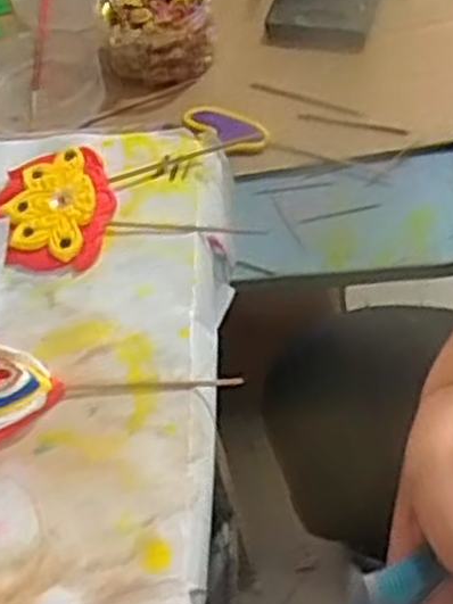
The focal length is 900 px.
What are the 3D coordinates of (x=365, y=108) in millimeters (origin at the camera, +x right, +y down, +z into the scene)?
(118, -164, 750)

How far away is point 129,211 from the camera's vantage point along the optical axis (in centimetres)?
52.0

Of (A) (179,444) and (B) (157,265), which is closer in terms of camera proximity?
(A) (179,444)

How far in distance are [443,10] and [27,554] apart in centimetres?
62.0

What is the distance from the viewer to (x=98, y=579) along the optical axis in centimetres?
40.3

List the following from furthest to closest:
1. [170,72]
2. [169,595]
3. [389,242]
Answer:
1. [170,72]
2. [389,242]
3. [169,595]

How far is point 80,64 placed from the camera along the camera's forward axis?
0.802 m

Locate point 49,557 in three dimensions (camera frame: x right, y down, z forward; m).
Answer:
(-0.078, 0.114, 0.414)

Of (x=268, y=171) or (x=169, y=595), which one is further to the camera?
(x=268, y=171)

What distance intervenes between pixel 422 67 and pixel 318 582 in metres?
0.537

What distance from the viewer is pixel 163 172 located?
52.5 centimetres

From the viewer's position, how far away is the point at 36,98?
0.754 meters

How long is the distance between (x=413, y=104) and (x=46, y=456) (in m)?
0.457

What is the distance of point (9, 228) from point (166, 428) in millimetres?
157

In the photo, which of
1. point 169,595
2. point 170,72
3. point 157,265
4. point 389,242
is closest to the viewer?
point 169,595

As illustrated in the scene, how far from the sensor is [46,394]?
1.477 feet

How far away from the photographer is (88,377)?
0.458 meters

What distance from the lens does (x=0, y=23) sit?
34.18 inches

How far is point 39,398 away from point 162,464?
0.232 feet

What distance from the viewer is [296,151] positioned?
0.730 metres

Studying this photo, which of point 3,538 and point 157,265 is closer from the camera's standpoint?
point 3,538

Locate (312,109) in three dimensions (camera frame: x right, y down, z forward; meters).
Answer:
(0.073, -0.164, 0.759)

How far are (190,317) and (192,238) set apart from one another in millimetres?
52
